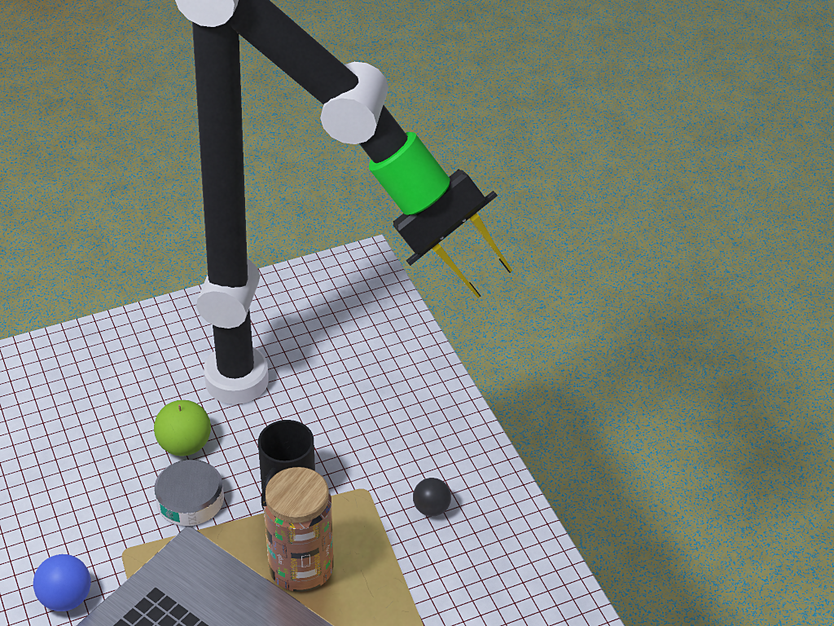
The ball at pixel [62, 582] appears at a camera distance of 1.79 m.
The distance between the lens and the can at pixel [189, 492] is 1.91 m.
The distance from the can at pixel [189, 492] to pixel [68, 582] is 0.20 m.
